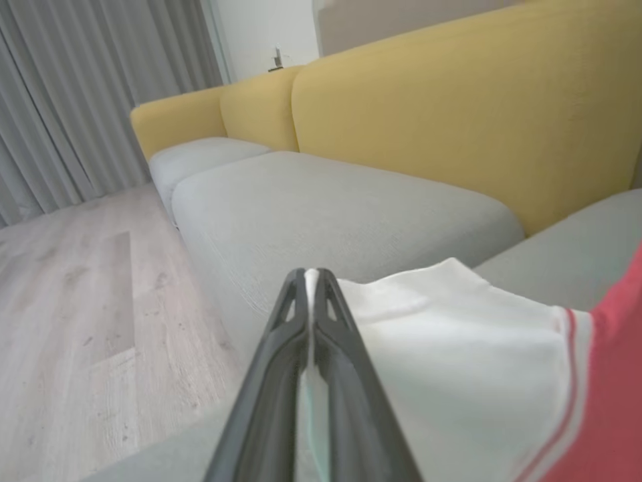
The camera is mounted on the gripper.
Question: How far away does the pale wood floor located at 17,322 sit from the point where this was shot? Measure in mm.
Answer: roughly 1195 mm

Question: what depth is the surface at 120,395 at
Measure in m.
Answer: roughly 0.793 m

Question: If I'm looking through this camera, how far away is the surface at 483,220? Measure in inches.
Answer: roughly 23.5 in

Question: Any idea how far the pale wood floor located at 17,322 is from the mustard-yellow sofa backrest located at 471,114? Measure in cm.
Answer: roughly 170.1 cm

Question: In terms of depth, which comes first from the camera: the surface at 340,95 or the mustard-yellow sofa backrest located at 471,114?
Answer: the mustard-yellow sofa backrest located at 471,114

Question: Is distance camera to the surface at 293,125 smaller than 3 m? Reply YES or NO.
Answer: YES

